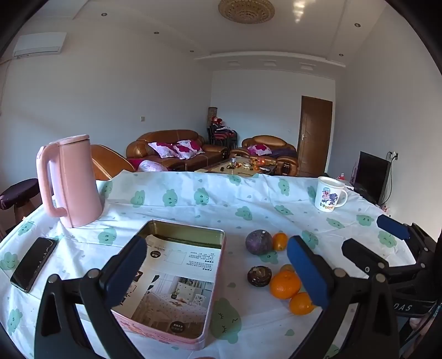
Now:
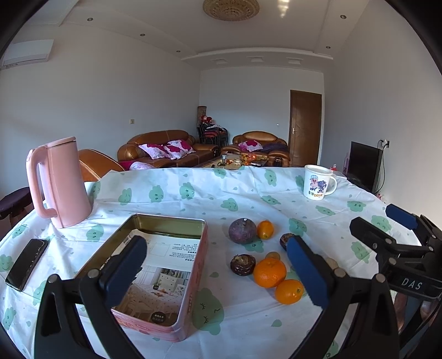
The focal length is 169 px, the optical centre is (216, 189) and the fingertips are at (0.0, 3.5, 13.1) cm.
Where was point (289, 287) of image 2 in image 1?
[304, 299]
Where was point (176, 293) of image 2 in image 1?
[194, 302]
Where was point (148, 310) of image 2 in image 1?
[166, 319]
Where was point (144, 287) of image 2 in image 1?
[161, 296]
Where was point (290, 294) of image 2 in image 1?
[304, 306]
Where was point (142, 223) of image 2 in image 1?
[157, 229]
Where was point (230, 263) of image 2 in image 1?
[247, 274]
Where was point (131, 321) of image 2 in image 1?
[151, 332]
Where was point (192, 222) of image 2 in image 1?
[211, 231]
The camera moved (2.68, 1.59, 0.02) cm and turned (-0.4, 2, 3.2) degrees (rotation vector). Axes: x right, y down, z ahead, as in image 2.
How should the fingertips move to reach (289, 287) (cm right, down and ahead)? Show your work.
Match in image 1: (304, 299)
Lens distortion: too large to triangulate
Depth ≈ 17.1 cm
Right of the camera ≈ 9.2 cm
Down from the camera ≈ 12.3 cm
From the fingertips = (right, down, depth) - fingertips = (9.2, 12.3, 17.1) - (0.0, 3.5, 13.1) = (9.2, 8.8, 4.0) cm
Between the fingers? no
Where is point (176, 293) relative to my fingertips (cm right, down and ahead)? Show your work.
Match in image 1: (194, 302)
Lens distortion: too large to triangulate
Depth ≈ 19.4 cm
Right of the camera ≈ -5.4 cm
Down from the camera ≈ 14.2 cm
From the fingertips = (right, down, depth) - fingertips = (-5.4, 14.2, 19.4) - (0.0, 3.5, 13.1) = (-5.4, 10.7, 6.3) cm
Between the fingers? no
